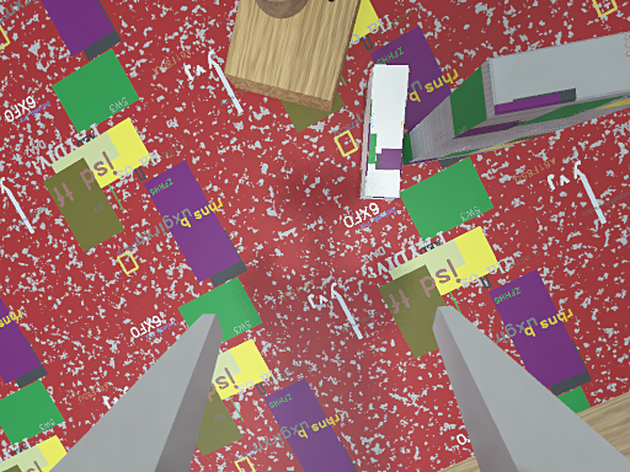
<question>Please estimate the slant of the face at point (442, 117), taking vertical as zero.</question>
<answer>roughly 0°</answer>
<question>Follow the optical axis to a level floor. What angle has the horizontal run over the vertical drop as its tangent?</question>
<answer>roughly 7°</answer>
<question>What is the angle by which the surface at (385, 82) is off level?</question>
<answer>roughly 0°</answer>
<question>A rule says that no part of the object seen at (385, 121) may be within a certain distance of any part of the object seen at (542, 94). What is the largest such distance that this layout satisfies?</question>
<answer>roughly 0.5 centimetres</answer>
